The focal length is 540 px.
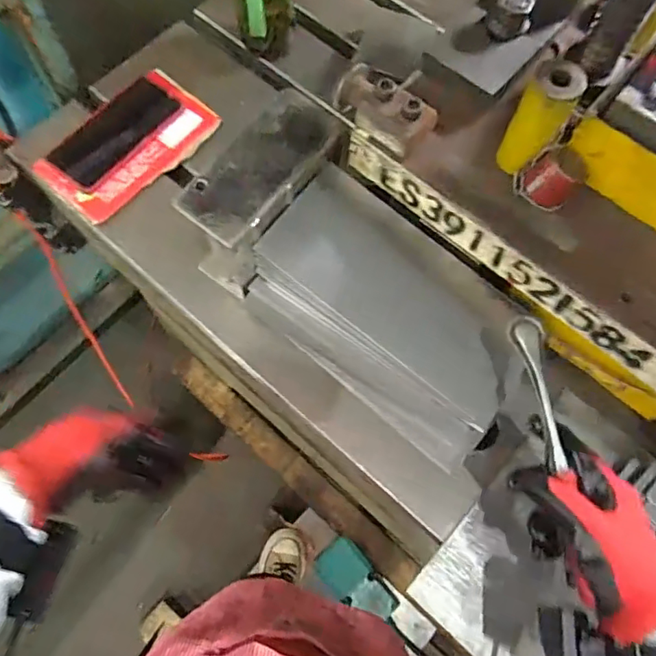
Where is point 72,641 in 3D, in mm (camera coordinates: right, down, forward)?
(-571, 702, 1205)

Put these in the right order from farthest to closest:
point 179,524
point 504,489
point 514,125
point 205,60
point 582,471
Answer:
1. point 179,524
2. point 205,60
3. point 504,489
4. point 514,125
5. point 582,471

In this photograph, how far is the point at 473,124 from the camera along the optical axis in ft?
1.710

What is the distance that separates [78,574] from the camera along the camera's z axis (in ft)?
4.485

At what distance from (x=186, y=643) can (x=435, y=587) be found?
0.754ft

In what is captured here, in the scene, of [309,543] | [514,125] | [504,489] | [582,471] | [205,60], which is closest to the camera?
[582,471]

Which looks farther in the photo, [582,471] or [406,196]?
[406,196]

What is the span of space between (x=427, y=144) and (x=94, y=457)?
15.71 inches

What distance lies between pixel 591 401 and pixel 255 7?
1.888 feet

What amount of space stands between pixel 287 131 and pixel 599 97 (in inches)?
10.57

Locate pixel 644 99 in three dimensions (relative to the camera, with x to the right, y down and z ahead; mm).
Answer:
(250, -180, 430)

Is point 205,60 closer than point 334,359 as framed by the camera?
No

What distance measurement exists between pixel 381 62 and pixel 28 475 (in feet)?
1.867

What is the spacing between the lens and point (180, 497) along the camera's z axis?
1388 mm

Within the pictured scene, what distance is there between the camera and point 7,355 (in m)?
1.405

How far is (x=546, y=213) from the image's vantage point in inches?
19.08

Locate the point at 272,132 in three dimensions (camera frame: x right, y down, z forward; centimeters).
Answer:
(-5.1, -18.2, 50.8)

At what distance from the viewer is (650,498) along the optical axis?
49.0 centimetres

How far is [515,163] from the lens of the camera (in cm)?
48.6

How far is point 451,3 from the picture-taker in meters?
0.760

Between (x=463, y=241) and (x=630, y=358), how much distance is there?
0.180 m

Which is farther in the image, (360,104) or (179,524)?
(179,524)

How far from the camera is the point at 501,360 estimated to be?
51.1 centimetres
